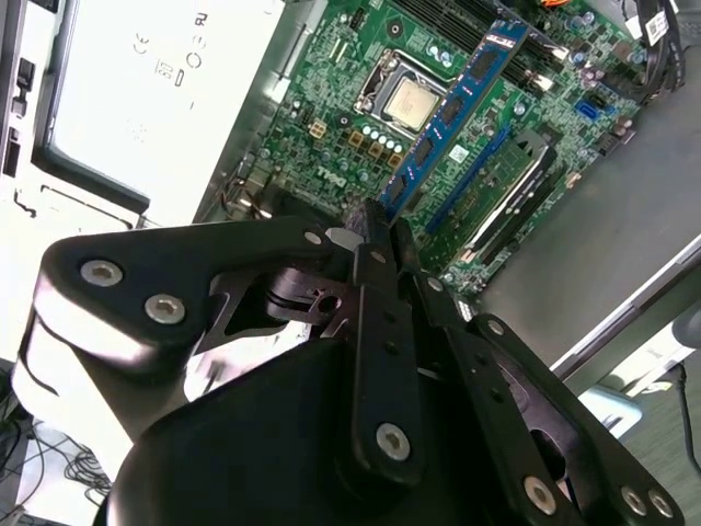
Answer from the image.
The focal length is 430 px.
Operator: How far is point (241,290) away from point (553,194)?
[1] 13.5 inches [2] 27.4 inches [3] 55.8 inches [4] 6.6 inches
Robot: 1
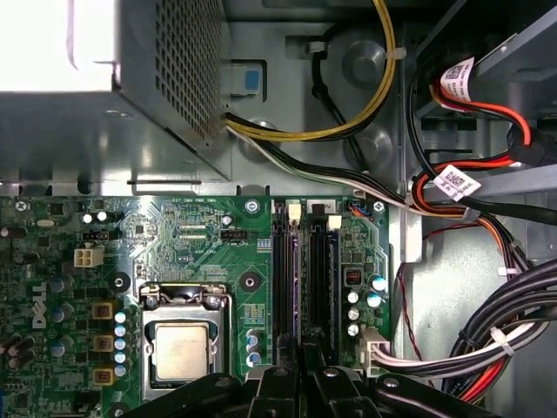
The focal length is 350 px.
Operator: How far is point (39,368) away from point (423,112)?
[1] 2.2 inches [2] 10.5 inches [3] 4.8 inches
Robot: 2
